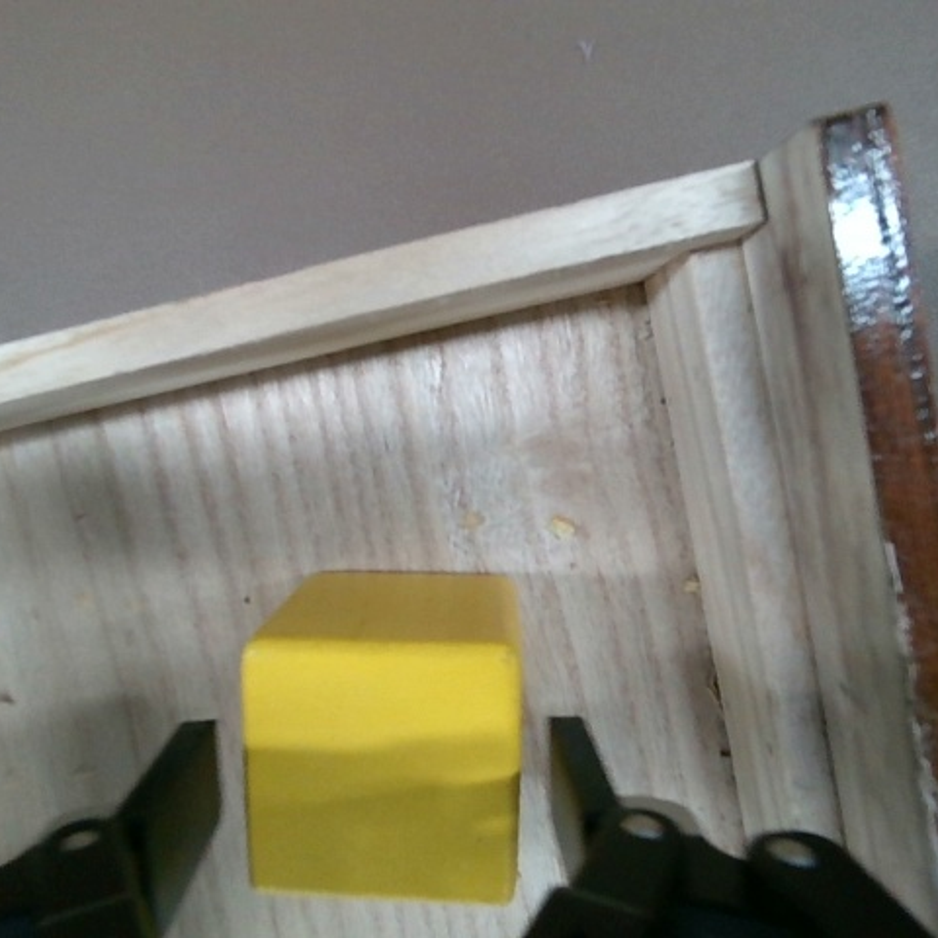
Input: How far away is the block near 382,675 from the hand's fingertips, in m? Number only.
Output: 0.039
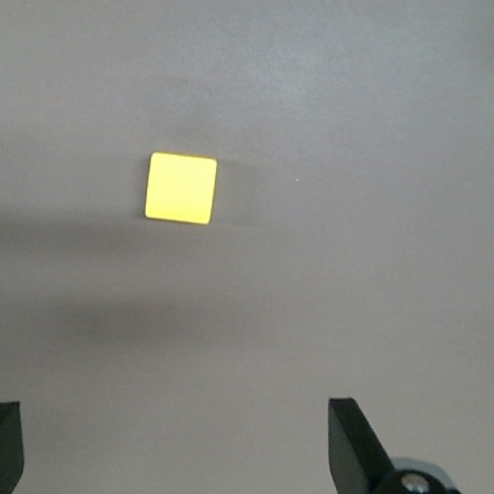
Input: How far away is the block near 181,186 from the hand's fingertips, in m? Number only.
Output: 0.247
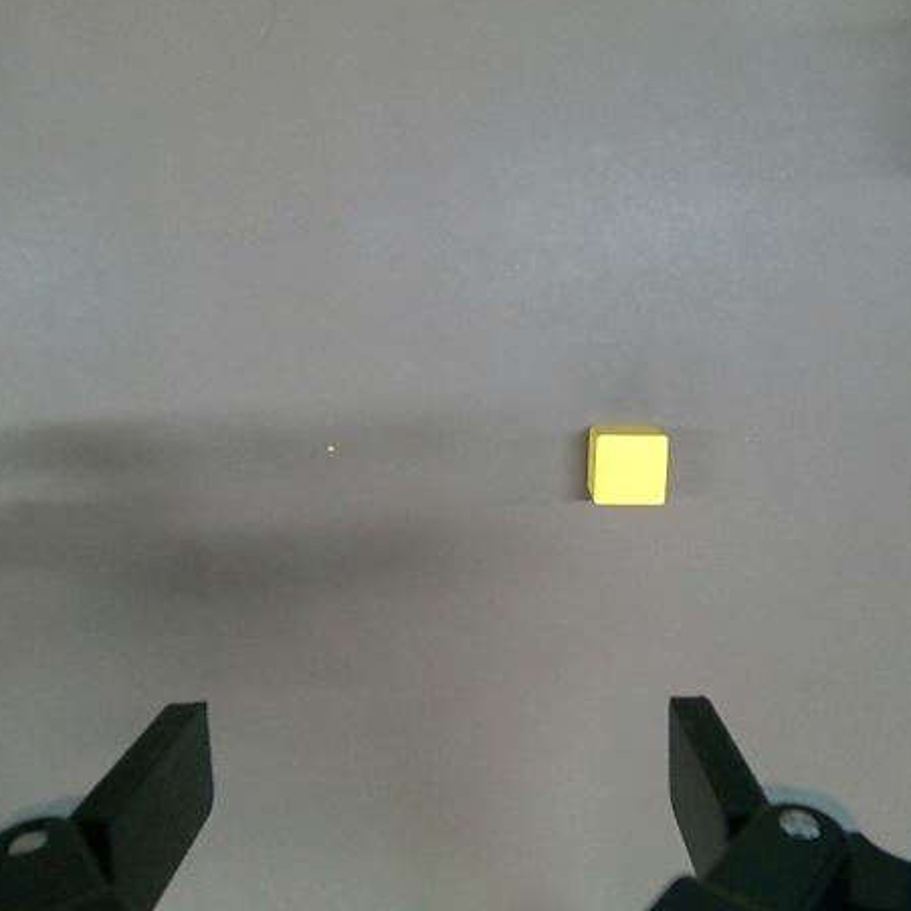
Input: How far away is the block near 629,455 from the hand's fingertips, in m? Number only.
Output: 0.401
